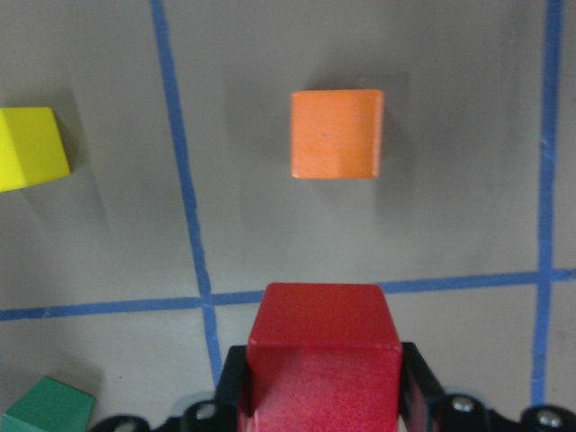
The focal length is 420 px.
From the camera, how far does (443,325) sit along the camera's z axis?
30.8cm

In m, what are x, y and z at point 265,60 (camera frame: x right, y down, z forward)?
(-0.016, -0.101, 0.273)

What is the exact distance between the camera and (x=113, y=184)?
30.7cm

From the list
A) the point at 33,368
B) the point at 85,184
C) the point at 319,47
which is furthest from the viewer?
the point at 33,368

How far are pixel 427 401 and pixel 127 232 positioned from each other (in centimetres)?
25.8

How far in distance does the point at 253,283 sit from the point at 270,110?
12.8cm

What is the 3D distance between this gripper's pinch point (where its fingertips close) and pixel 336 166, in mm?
116

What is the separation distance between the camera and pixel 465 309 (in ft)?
0.99

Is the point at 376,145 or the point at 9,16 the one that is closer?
the point at 376,145

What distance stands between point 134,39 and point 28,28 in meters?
0.08

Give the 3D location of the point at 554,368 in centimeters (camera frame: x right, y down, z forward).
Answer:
(19.6, 11.3, 30.7)

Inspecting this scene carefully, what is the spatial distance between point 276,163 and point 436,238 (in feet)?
0.40

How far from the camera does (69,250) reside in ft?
1.07

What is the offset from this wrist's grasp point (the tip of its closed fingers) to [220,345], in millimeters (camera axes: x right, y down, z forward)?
(-67, 45, 173)

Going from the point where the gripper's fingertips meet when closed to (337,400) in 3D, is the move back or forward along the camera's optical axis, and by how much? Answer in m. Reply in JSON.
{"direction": "back", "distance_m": 0.027}

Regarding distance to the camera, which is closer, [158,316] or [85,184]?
[85,184]

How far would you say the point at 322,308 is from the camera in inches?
6.07

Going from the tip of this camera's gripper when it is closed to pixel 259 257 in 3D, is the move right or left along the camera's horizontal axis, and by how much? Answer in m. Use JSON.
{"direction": "left", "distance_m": 0.034}

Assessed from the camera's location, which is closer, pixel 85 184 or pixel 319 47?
pixel 319 47

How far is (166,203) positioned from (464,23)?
0.758ft

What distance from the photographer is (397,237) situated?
29.4cm

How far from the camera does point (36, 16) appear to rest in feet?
0.92

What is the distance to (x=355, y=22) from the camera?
0.26 m

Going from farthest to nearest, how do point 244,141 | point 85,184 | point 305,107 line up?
point 85,184, point 244,141, point 305,107

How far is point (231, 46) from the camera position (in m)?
0.27

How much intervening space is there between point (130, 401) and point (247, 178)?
0.729ft

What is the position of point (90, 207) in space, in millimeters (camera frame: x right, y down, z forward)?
(-149, -6, 314)
